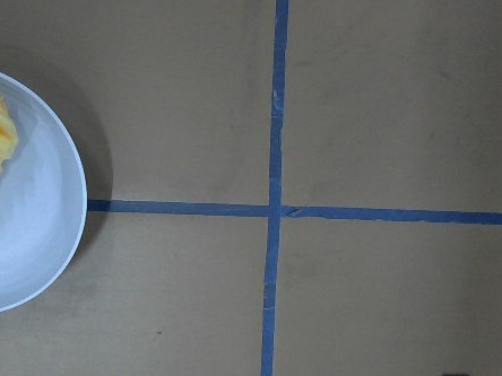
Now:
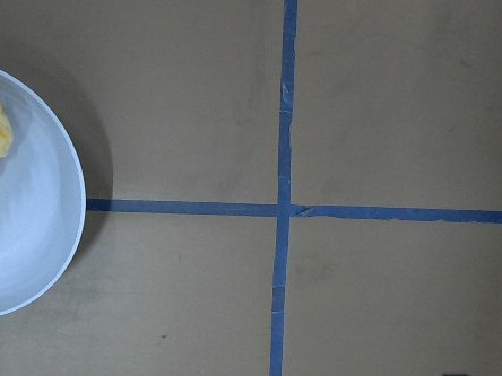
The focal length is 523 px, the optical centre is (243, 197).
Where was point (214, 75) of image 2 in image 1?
[209, 82]
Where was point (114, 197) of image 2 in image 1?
[114, 197]
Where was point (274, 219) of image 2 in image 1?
[265, 219]
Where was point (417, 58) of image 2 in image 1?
[400, 68]
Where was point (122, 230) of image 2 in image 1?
[121, 230]
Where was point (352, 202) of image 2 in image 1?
[339, 203]
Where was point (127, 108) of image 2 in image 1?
[126, 114]
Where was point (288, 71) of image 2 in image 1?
[280, 80]
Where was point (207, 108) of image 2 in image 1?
[203, 114]
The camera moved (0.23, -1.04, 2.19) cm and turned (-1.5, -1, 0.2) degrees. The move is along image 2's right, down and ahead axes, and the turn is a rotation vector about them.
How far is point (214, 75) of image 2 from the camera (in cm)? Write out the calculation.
Same point in image 1: (209, 82)
Lens distortion: small
Corrected for the turn = (209, 82) rotated by (1.5, 1, -0.2) degrees = (218, 68)
Parallax in y = 68 − 75 = -7 px, too small to triangulate
Estimated depth ≈ 39.4 cm
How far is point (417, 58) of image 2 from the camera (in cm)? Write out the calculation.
Same point in image 1: (400, 68)
Lens distortion: small
Corrected for the turn = (400, 68) rotated by (1.5, 1, -0.2) degrees = (411, 52)
Parallax in x = 411 − 417 = -6 px, too small to triangulate
Estimated depth ≈ 38.8 cm
